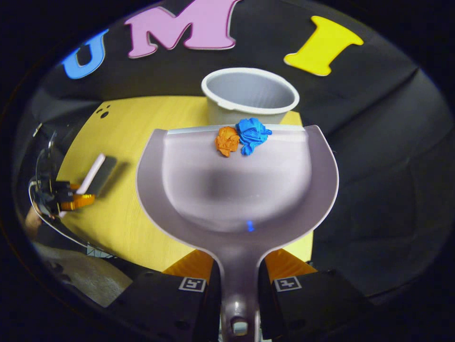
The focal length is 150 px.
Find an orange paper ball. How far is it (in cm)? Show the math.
Pixel: (226, 141)
Endpoints: (216, 136), (238, 146)
Span in the image = √((238 − 216)² + (146 − 136)²) = 24 px
True span ≈ 3.0 cm
Distance from the camera = focal length × true span / span in the image = 150 × 3.0 / 24 = 18.8 cm
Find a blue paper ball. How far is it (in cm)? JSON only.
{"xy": [252, 135], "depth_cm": 17.3}
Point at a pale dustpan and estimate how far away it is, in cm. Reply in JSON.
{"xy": [237, 190], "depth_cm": 17.5}
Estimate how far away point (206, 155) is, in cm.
18.4
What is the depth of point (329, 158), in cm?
15.3
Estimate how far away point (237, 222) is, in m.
0.161
